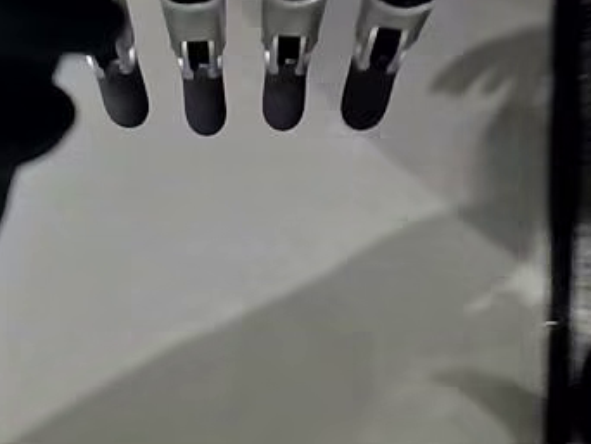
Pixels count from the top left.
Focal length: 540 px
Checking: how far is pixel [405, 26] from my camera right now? About 5.8 in
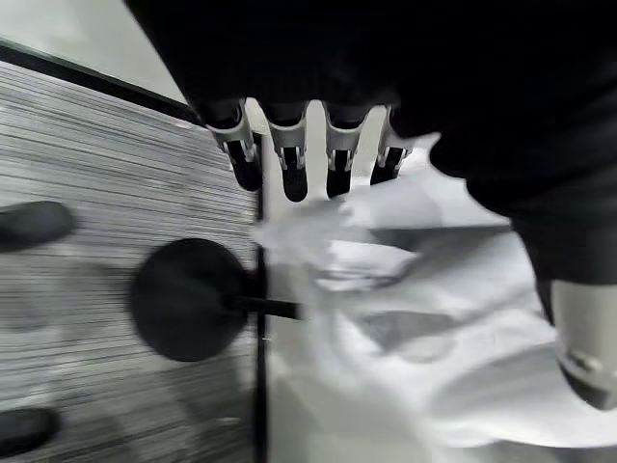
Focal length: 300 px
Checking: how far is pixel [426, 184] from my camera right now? About 7.1 in
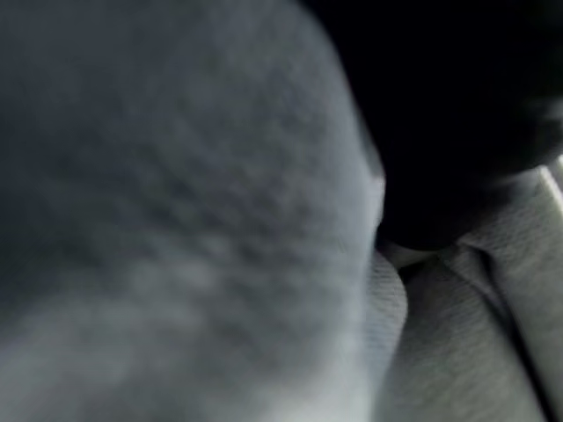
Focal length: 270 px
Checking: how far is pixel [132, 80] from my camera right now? About 2.1 in
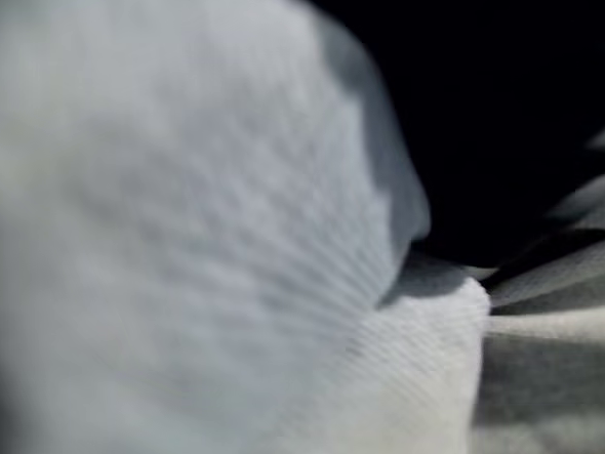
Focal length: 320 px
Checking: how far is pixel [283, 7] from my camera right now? About 2.3 in
